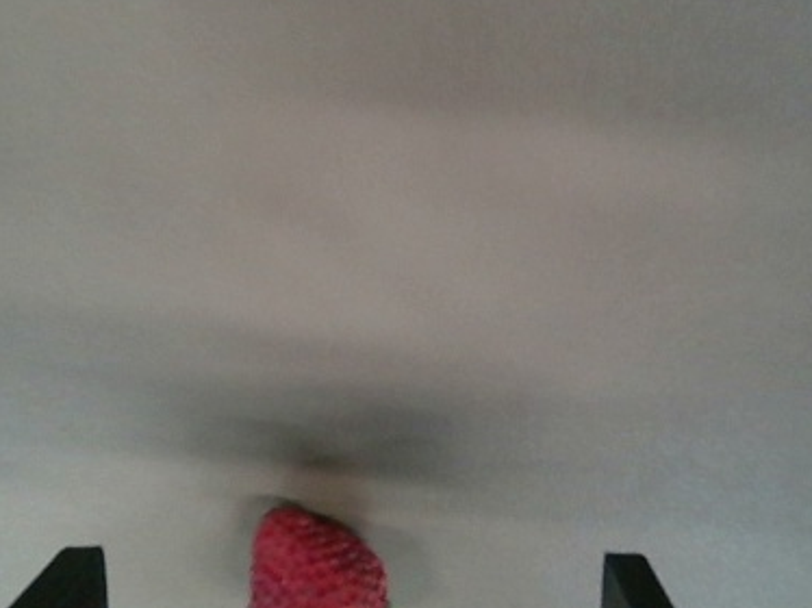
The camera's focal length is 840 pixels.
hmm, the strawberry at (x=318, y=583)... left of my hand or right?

Left!

